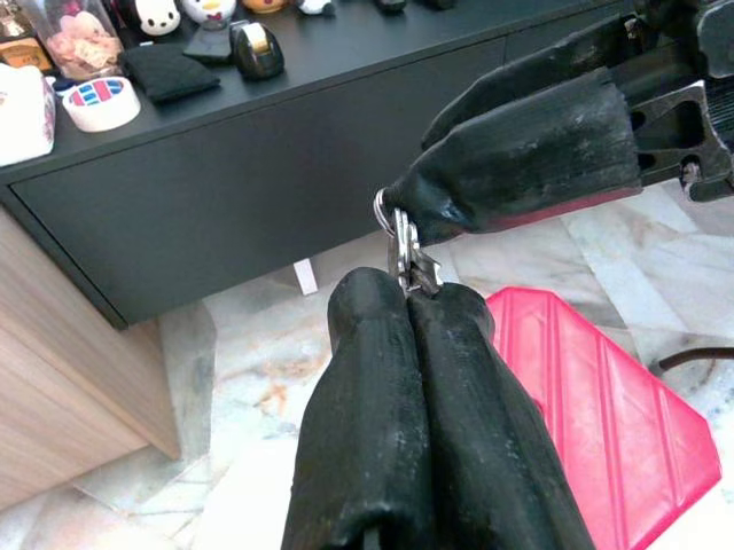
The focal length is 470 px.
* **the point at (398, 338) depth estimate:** 7 cm
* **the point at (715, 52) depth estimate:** 9 cm
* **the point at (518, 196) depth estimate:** 10 cm
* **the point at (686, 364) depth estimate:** 94 cm
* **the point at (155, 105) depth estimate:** 67 cm
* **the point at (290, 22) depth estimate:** 83 cm
